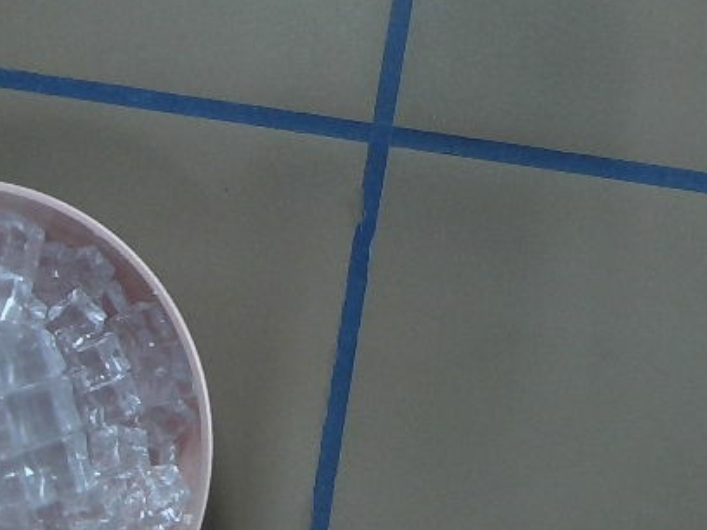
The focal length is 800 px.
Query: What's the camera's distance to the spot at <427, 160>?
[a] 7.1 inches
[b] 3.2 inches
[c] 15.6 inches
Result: [c]
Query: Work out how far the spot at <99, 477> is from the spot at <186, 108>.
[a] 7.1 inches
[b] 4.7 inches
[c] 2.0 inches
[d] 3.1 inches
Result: [a]
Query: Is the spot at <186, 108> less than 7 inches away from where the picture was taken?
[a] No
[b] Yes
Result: [a]
